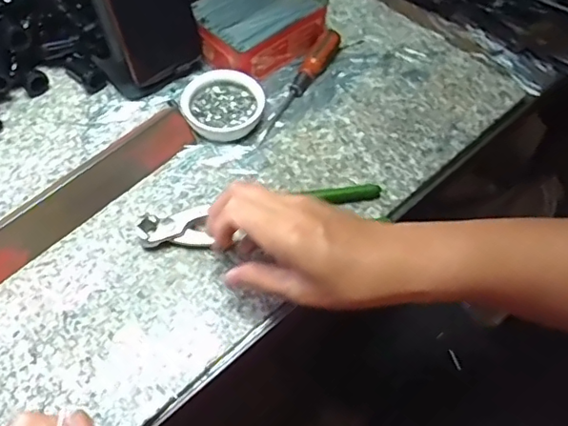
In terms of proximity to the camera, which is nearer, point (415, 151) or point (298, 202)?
point (298, 202)

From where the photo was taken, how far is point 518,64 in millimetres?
634

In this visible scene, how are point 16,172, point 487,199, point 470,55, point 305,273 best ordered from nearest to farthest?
1. point 305,273
2. point 16,172
3. point 470,55
4. point 487,199

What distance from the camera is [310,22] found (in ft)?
1.864

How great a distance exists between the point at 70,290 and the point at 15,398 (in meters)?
0.085

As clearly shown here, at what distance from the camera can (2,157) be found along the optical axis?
1.604 feet

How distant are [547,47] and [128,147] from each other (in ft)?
1.466

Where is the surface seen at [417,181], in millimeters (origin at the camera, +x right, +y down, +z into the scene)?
(114, -28, 509)

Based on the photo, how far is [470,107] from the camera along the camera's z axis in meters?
0.561

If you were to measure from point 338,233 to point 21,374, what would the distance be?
0.800 feet

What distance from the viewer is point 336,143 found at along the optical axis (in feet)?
1.725

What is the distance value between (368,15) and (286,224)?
36.0 centimetres

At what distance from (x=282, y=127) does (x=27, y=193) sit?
9.38 inches

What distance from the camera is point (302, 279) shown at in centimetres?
36.8

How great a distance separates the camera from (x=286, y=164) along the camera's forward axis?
0.509 meters

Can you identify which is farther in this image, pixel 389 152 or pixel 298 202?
pixel 389 152

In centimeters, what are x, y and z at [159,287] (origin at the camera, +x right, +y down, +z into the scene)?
(-9.7, 5.7, 43.4)

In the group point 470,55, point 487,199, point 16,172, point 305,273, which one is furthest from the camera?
point 487,199

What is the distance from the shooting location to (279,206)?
36.8cm

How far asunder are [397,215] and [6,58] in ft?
1.297

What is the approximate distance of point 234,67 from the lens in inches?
20.79

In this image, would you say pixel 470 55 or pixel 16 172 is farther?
pixel 470 55

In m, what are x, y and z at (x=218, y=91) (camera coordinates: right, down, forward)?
(-0.063, -0.117, 0.537)
